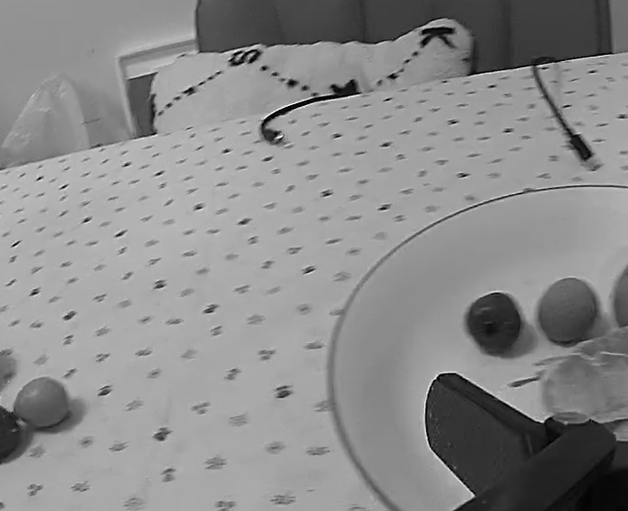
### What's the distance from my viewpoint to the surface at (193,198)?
about 471 mm

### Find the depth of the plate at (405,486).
about 211 mm

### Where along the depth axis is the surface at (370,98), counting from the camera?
about 563 mm

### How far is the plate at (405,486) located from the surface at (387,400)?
about 47 mm

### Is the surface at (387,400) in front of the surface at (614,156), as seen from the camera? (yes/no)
yes

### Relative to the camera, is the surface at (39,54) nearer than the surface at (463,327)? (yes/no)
no

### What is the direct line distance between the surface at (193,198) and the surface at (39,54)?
about 1538 mm

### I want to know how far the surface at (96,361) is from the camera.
about 334 mm

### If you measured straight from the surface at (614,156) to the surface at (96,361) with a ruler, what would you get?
about 339 mm

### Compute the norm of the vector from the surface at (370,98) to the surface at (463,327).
about 317 mm

